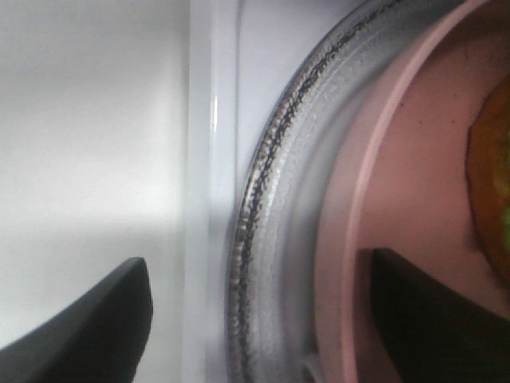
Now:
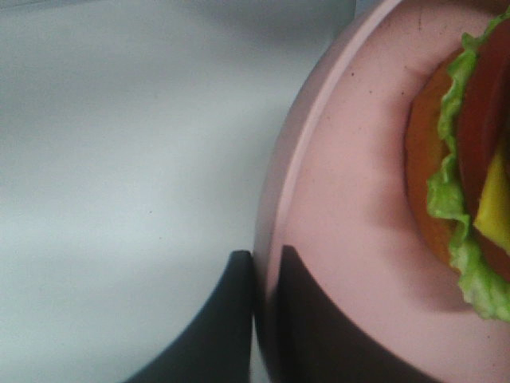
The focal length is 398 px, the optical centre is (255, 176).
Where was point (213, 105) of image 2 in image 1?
out of view
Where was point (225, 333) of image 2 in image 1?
on the gripper
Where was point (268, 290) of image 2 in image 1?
moved
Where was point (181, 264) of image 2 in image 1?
out of view
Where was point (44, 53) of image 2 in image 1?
out of view
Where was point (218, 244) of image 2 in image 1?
out of view
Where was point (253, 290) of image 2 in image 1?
on the gripper
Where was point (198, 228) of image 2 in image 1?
out of view
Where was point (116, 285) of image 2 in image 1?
out of view
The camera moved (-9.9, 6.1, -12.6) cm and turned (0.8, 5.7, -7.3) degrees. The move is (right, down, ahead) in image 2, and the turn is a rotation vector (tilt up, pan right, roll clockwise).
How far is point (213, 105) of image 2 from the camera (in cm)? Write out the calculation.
In image 1: out of view, so can't triangulate
Depth by eye ~ 24.5 cm
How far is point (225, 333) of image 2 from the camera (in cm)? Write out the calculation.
In image 1: it moves with the camera, so can't triangulate
Depth by eye ~ 7.6 cm
